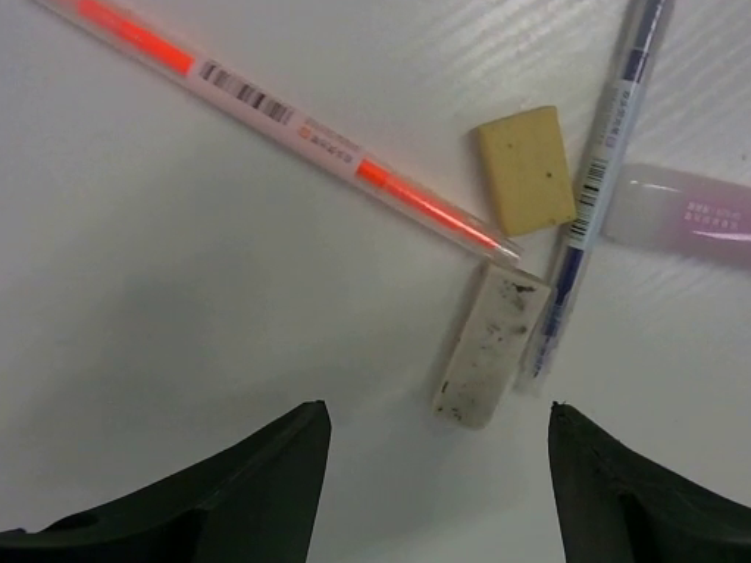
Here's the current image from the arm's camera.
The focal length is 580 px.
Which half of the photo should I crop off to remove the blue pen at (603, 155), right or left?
Right.

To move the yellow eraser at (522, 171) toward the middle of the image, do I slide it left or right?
Left.

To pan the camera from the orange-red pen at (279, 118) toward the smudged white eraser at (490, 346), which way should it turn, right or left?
Right.

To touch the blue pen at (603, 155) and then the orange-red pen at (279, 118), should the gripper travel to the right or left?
Left.

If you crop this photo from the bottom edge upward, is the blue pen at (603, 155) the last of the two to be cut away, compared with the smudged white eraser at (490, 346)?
Yes.

